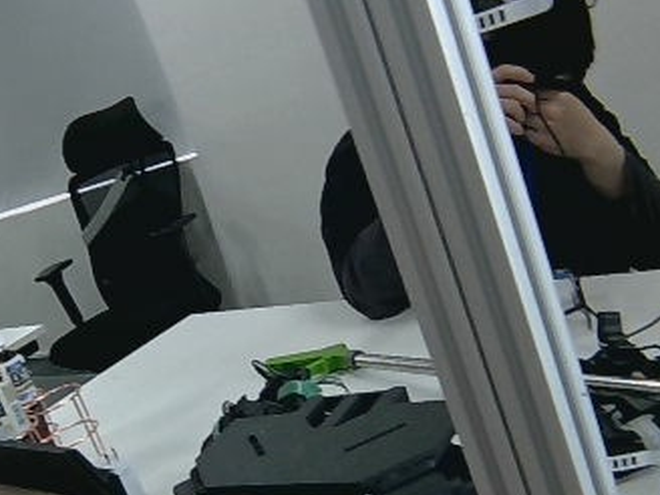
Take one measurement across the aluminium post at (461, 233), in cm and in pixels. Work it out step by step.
Real size ≈ 6.8 cm
Edges: (394, 257), (533, 209)
Apparent size = √((533 - 394)² + (257 - 209)²) = 147 px
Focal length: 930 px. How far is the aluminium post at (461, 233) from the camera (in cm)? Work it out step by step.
Depth = focal length · real size / apparent size = 930 · 6.8 / 147 = 43.0 cm
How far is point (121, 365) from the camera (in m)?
1.70
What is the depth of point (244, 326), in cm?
160.5
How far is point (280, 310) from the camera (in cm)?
161.2
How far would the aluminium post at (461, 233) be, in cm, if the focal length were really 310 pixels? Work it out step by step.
Depth = focal length · real size / apparent size = 310 · 6.8 / 147 = 14.3 cm
